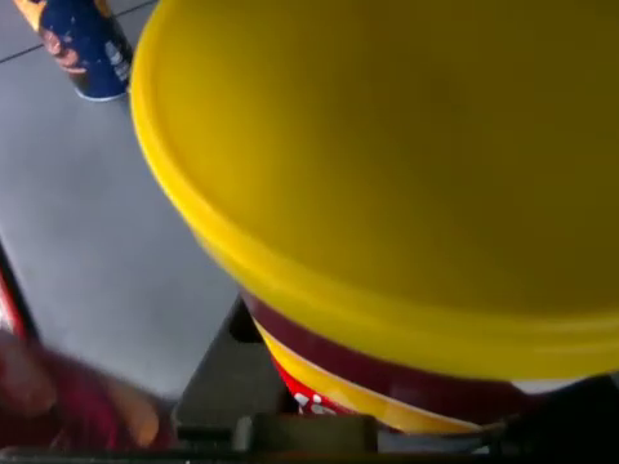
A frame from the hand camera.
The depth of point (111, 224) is 352 millimeters.
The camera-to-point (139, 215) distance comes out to 354 millimeters.
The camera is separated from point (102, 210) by 360 millimeters.
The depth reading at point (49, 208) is 367 millimeters.
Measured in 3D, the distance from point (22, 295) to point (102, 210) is 82 millimeters.
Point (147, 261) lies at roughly 329 millimeters from the camera.
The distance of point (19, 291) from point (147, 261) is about 90 millimeters.
